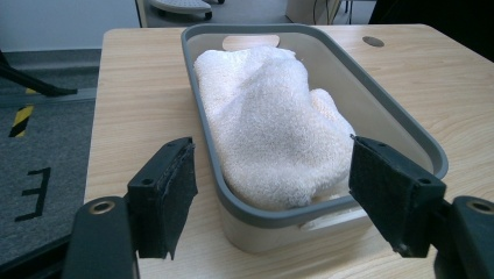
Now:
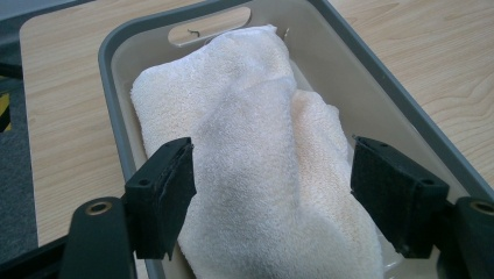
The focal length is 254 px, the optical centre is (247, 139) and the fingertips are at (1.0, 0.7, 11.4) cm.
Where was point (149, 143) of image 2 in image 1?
[206, 86]
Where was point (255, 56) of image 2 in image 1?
[283, 56]
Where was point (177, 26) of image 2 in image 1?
[231, 35]
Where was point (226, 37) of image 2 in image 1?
[263, 46]
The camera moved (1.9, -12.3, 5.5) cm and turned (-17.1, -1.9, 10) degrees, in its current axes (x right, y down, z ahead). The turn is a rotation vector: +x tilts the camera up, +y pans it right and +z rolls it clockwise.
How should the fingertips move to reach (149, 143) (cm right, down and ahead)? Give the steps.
Match in image 1: (206, 86)
Lens distortion: small
Without the rotation = (206, 86) rotated by (17.1, 1.9, -10) degrees = (194, 8)
Parallax in y = 8 − 143 = -135 px
Pixels from centre = 8 − 139 = -131 px
Depth = (focal length × move down − pixels from centre × move ahead) / parallax = (254 × (-12.3) − (-131) × 5.5) / (-135) = (-3124.2 − (-720.5)) / (-135) = -2403.7 / (-135) = 17.8 cm
Right of the camera = (x − centre x) × depth / focal length = (149 − 247) × 17.8 / 254 = -6.9 cm
Down from the camera = (y − centre y) × depth / focal length = (143 − 139) × 17.8 / 254 = 0.3 cm
Offset = (right, down, depth) − fingertips = (-6.9, 0.3, 17.8) − (1.0, 0.7, 11.4) = (-7.9, -0.4, 6.4) cm
If I closed now, would that point be between the fingertips? no
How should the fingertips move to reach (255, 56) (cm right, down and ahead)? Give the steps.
Match in image 1: (283, 56)
Lens distortion: small
Without the rotation = (283, 56) rotated by (17.1, 1.9, -10) degrees = (273, -48)
Parallax in y = -48 − 56 = -104 px
Pixels from centre = -48 − 139 = -187 px
Depth = (focal length × move down − pixels from centre × move ahead) / parallax = (254 × (-12.3) − (-187) × 5.5) / (-104) = (-3124.2 − (-1028.5)) / (-104) = -2095.7 / (-104) = 20.2 cm
Right of the camera = (x − centre x) × depth / focal length = (255 − 247) × 20.2 / 254 = 0.6 cm
Down from the camera = (y − centre y) × depth / focal length = (56 − 139) × 20.2 / 254 = -6.6 cm
Offset = (right, down, depth) − fingertips = (0.6, -6.6, 20.2) − (1.0, 0.7, 11.4) = (-0.4, -7.3, 8.8) cm
If I closed now, would that point be between the fingertips? no
